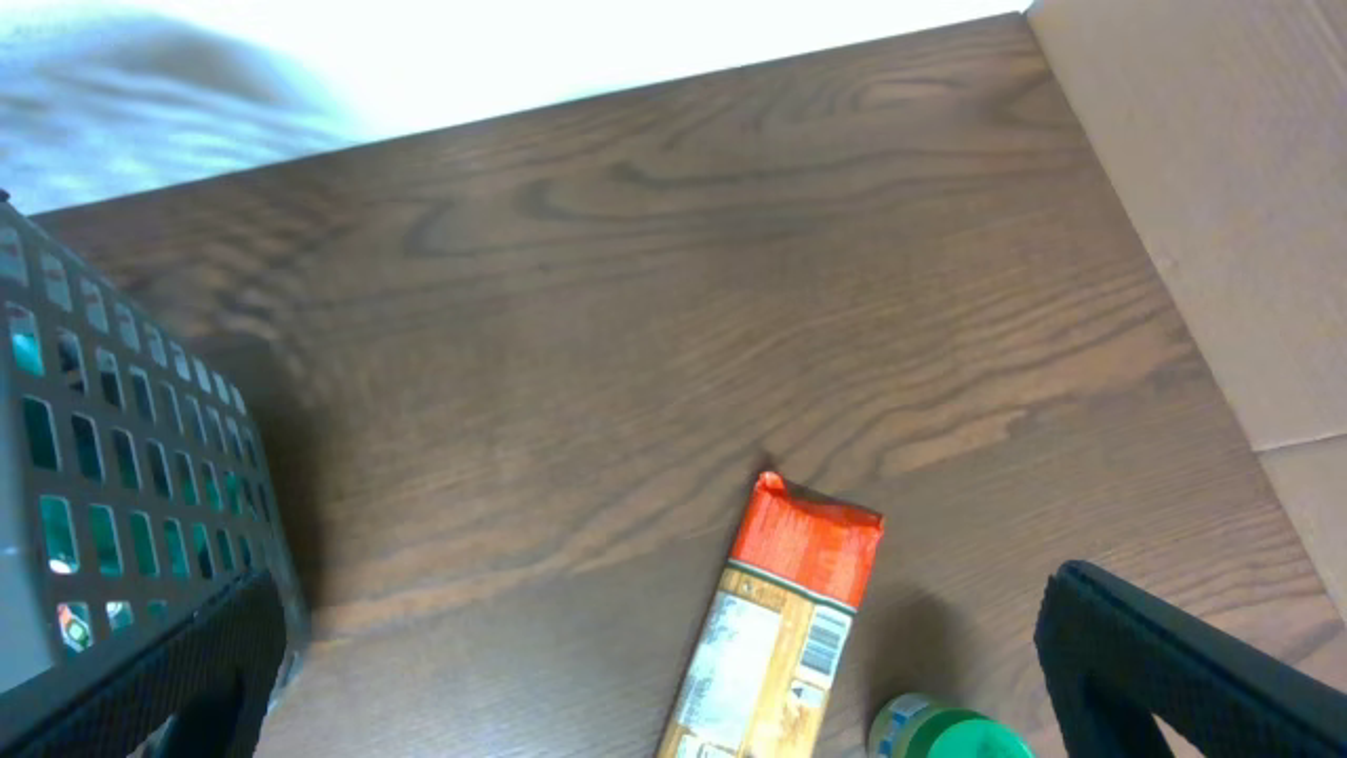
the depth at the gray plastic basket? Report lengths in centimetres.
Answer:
about 26.6 centimeters
